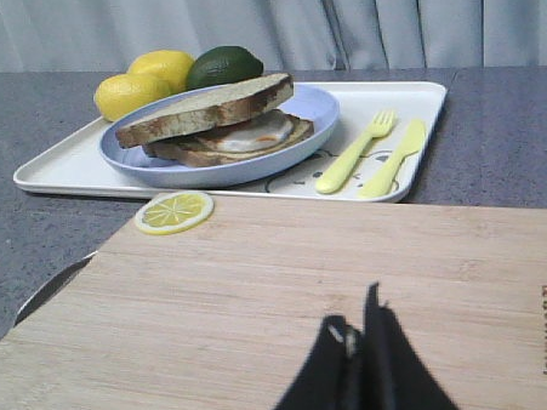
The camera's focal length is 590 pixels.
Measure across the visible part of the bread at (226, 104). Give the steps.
Real size ~ 16.7 cm
Opposite edges: (115, 133), (292, 88)
Size in the image = sqrt((292 - 115)**2 + (133 - 88)**2) = 183 px
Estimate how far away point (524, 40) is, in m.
0.687
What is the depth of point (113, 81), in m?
0.654
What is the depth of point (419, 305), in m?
0.327
